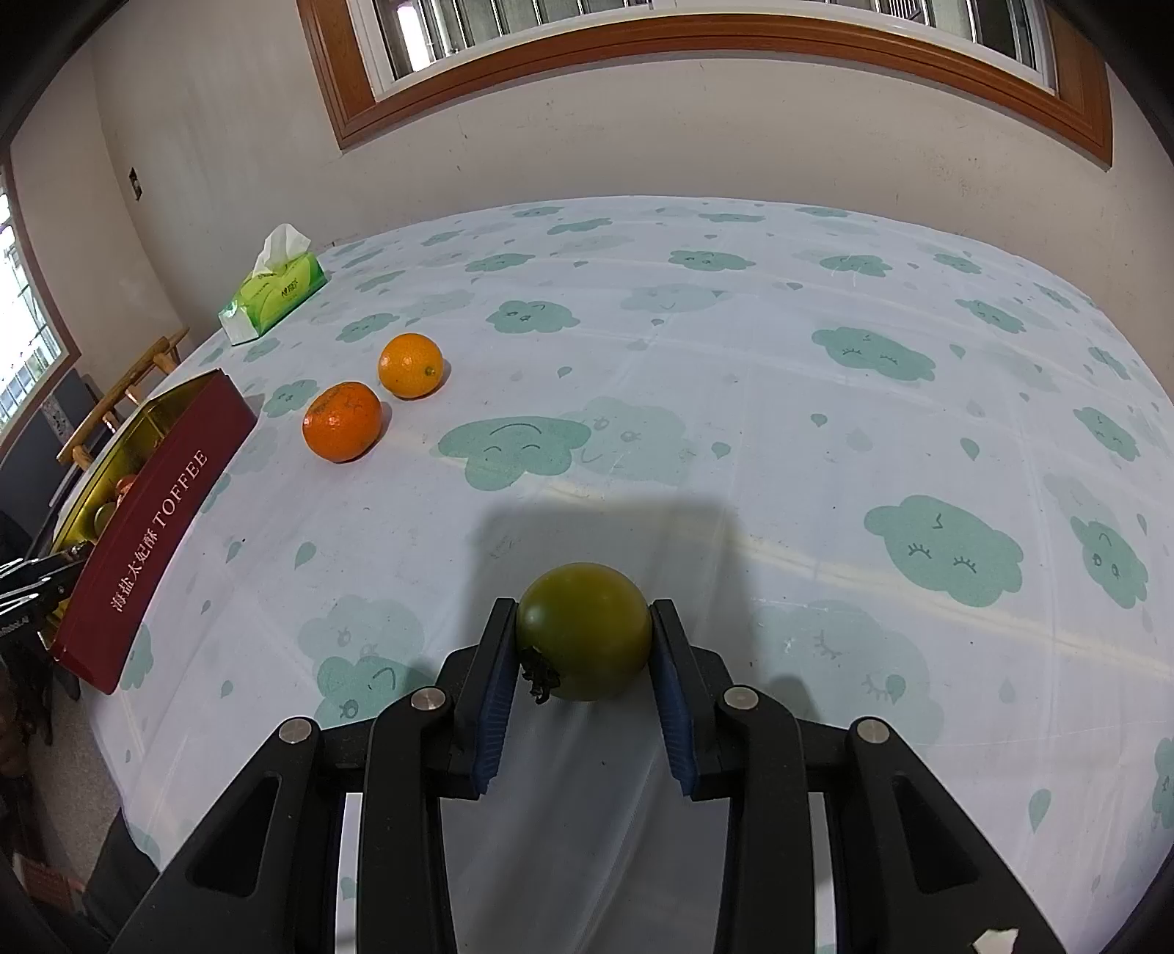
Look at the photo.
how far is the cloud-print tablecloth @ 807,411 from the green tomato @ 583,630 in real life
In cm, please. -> about 13.9 cm
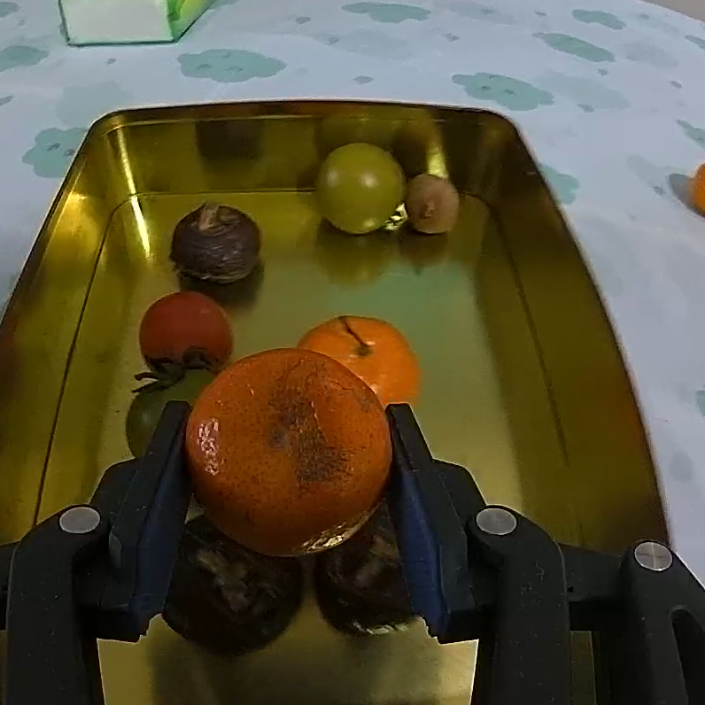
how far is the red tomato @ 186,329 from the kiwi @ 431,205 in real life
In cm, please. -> about 11.1 cm
